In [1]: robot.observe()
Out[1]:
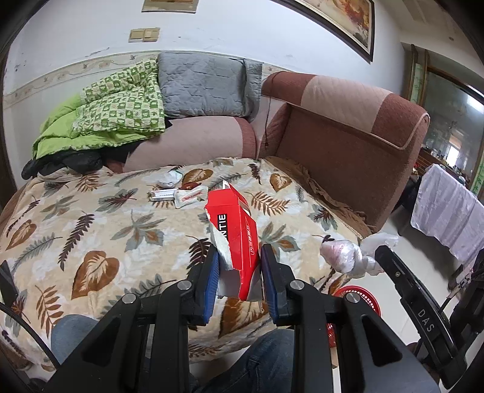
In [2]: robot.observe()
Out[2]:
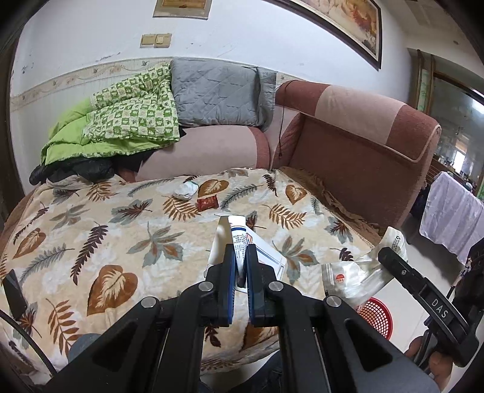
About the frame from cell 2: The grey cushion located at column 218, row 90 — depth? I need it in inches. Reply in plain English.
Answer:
I'd say 32.8 inches.
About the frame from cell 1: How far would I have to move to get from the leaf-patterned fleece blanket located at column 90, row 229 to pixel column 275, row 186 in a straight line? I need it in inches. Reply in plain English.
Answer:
About 27.3 inches apart.
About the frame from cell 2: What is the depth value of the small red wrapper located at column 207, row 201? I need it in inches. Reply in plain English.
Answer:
Roughly 26.0 inches from the viewpoint.
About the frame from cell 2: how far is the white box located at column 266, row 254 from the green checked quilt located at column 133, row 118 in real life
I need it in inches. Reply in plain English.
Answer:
Around 31.5 inches.
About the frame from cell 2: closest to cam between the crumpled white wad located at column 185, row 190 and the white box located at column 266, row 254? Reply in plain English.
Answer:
The white box is closer.
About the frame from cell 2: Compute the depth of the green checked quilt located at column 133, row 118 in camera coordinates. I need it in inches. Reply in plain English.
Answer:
Looks like 25.2 inches.
